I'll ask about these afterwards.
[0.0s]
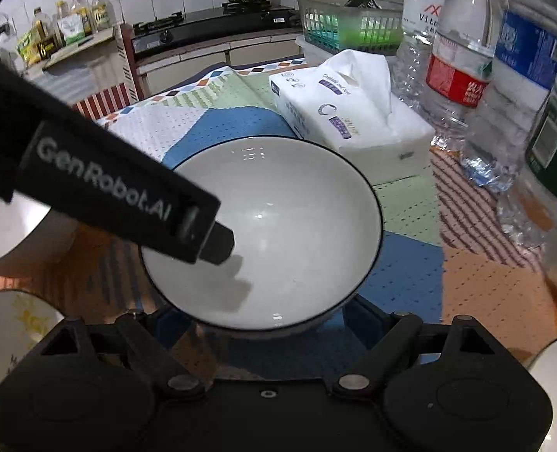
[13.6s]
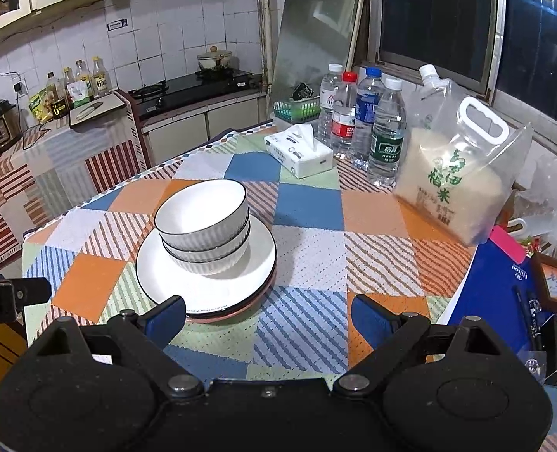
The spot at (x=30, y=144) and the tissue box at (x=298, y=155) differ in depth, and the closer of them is the tissue box at (x=298, y=155).
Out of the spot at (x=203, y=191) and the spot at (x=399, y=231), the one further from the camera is the spot at (x=399, y=231).
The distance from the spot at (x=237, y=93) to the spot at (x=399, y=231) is 52.3 inches.
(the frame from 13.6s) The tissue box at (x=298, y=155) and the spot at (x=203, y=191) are 10.3 inches apart.
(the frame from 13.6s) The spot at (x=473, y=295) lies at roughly 14.7 inches from the camera.
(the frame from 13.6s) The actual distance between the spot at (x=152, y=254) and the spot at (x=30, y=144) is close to 44.5 inches.
